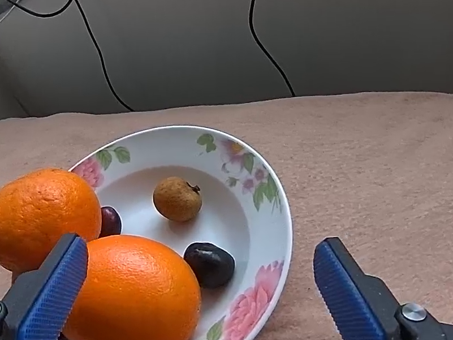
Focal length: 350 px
**Question:** A scanner reads this picture one horizontal line at a time, beginning with the top line. Which of the small brown fruit seen at [178, 200] or the dark round fruit seen at [210, 261] does it reach first?
**Answer:** the small brown fruit

**Question:** With y measured downward from the top of the image, whose center has the lower y number, the dark round fruit seen at [210, 261] or the small brown fruit seen at [178, 200]?
**Answer:** the small brown fruit

